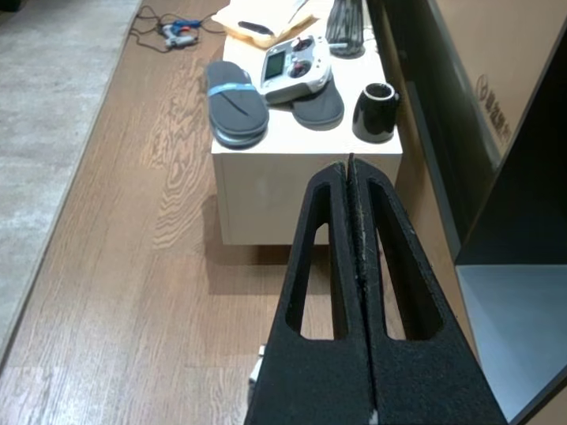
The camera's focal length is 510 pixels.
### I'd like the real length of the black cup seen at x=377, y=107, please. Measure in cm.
Around 11.7 cm, longest side.

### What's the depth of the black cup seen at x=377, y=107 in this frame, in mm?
The depth is 992 mm.

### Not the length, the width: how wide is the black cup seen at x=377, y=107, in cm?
Roughly 8.2 cm.

